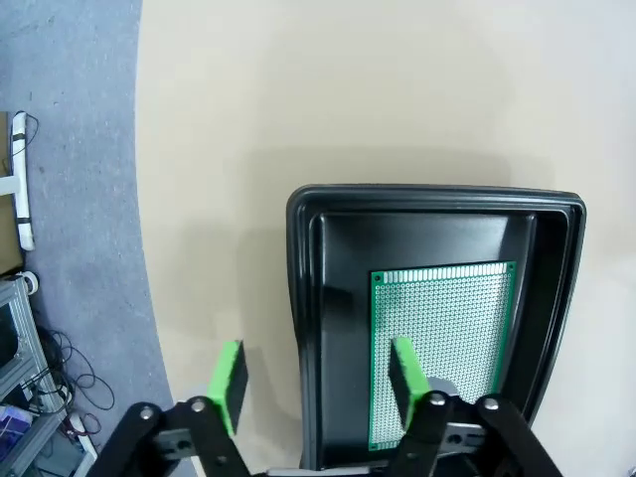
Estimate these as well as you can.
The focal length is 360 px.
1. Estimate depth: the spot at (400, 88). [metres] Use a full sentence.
Relative to the camera, the spot at (400, 88) sits at a depth of 0.147 m.
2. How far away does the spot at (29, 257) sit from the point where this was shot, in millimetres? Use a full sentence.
From the lens, the spot at (29, 257) is about 990 mm away.
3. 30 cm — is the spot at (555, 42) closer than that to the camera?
yes
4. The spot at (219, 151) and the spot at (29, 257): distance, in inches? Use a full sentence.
Going straight from the spot at (219, 151) to the spot at (29, 257) covers 51.2 in.
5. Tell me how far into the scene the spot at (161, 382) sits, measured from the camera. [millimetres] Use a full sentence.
The spot at (161, 382) has a depth from the camera of 1123 mm.
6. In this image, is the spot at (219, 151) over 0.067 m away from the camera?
yes
